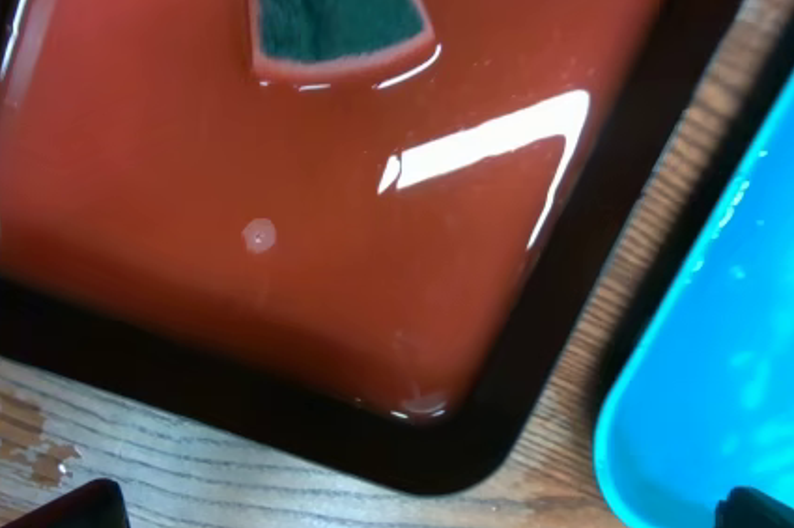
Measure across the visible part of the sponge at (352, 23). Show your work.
True span ≈ 4.7 cm
Edges: (251, 23), (428, 23)
Span in the image = 428 - 251 = 177 px
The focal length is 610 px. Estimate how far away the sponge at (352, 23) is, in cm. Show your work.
Distance = focal length × true span / span in the image = 610 × 4.7 / 177 = 16.2 cm
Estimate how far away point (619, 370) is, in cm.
22.8
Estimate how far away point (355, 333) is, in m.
0.206
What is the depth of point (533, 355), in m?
0.188
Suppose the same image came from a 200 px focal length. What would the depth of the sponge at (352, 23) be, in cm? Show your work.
Distance = focal length × true span / span in the image = 200 × 4.7 / 177 = 5.3 cm
